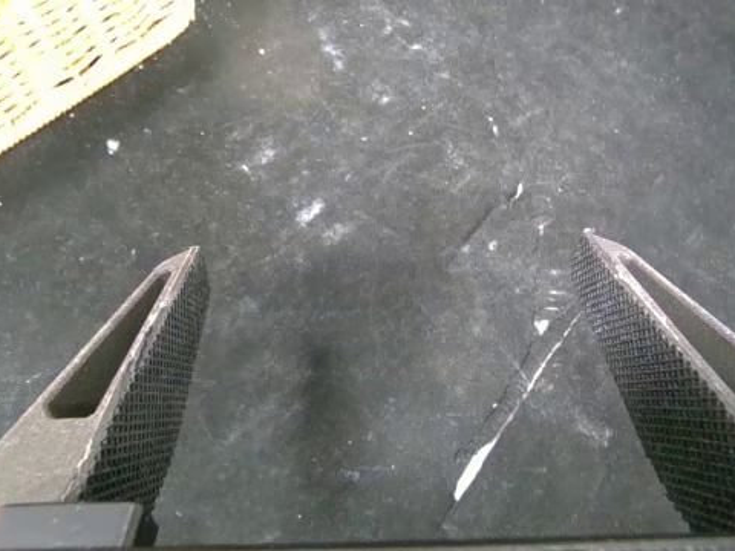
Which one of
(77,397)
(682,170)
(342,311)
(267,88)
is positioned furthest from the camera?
(682,170)

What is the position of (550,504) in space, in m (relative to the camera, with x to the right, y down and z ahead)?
(0.070, 0.088, 0.191)

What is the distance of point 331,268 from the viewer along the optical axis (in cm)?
20.7

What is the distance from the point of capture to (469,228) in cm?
22.6

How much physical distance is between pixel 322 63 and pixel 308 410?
6.52 inches

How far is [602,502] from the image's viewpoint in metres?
0.195

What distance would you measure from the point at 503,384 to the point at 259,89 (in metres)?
0.172

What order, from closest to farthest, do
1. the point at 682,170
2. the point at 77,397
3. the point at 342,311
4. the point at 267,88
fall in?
1. the point at 77,397
2. the point at 342,311
3. the point at 267,88
4. the point at 682,170

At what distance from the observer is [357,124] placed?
0.234 m

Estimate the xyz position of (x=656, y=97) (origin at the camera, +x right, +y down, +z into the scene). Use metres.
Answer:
(0.160, -0.099, 0.277)

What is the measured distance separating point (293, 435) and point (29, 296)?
4.40 inches

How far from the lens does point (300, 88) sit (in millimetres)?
235

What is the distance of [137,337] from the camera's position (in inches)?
3.61

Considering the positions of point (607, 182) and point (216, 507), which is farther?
point (607, 182)

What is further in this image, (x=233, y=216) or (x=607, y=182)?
(x=607, y=182)

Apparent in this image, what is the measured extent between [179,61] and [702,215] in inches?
10.54

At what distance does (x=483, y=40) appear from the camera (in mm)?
267

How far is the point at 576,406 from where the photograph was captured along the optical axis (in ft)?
0.678

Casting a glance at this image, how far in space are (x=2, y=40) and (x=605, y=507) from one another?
28.1cm

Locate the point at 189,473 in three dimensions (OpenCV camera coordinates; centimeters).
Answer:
(-6.3, 7.0, 17.1)

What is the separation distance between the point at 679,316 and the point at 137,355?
100 millimetres

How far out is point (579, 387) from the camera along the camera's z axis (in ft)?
0.689

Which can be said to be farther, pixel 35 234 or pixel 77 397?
pixel 35 234
